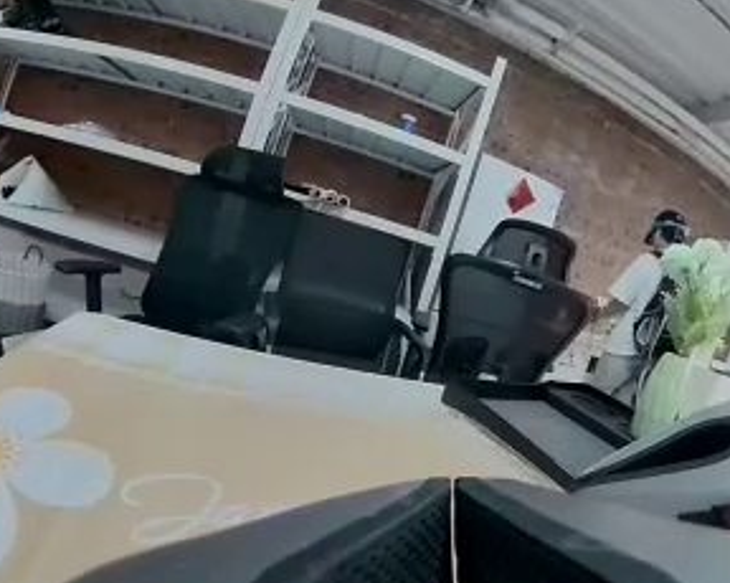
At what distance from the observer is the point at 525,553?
69 millimetres

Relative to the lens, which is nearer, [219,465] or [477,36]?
[219,465]

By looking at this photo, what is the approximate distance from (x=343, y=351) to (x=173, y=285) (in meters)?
0.669

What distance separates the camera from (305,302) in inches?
56.42

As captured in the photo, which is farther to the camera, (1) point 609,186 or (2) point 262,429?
(1) point 609,186

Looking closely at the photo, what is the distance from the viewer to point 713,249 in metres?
0.358

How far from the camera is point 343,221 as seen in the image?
152.3 cm

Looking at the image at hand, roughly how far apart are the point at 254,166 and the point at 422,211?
123.8 centimetres

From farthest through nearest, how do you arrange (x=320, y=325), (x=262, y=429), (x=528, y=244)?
1. (x=320, y=325)
2. (x=528, y=244)
3. (x=262, y=429)

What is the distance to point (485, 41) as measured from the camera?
2.202 m

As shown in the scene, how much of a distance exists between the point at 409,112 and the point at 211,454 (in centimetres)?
236.6

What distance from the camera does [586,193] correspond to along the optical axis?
244.5cm

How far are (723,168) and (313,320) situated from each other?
3.537 meters

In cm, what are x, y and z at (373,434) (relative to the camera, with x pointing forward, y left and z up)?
(35.4, -0.6, -13.6)

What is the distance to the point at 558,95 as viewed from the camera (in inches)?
90.52

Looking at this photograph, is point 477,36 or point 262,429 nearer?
point 262,429

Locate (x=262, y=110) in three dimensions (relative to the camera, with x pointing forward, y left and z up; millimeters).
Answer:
(1608, 467, 784)

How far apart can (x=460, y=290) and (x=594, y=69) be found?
202.0 centimetres

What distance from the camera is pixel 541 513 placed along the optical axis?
7.3 cm

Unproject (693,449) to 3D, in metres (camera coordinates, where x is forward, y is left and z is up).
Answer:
(0.132, -0.153, -0.078)

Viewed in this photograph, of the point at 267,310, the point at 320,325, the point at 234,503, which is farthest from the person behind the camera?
the point at 320,325

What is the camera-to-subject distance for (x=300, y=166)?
2.242 m

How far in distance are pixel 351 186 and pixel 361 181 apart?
6.9cm
